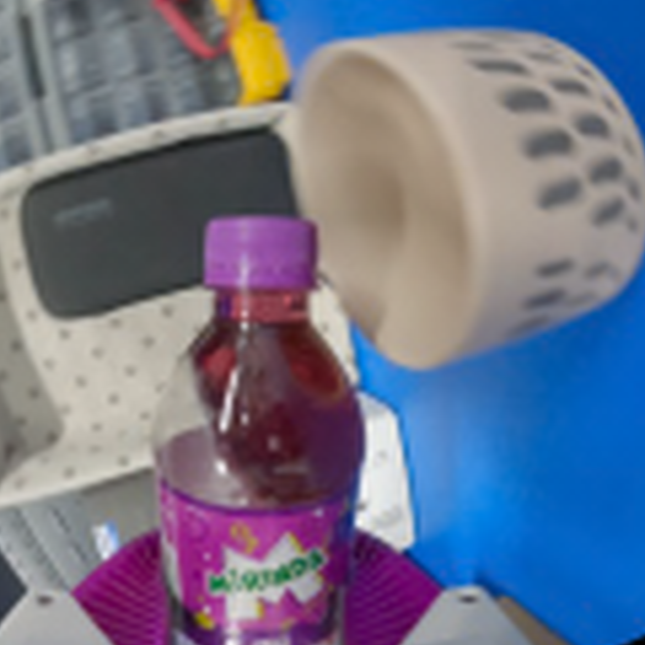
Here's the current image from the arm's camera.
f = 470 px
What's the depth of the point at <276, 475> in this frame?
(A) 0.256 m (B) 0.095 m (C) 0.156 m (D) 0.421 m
B
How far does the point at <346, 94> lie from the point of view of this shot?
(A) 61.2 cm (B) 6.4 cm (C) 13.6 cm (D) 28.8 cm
C
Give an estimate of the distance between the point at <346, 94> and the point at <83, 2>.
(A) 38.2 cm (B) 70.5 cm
A
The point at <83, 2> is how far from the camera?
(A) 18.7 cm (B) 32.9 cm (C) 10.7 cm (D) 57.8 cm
B
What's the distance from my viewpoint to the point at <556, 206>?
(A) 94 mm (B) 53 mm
A
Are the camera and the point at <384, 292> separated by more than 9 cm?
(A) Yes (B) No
A
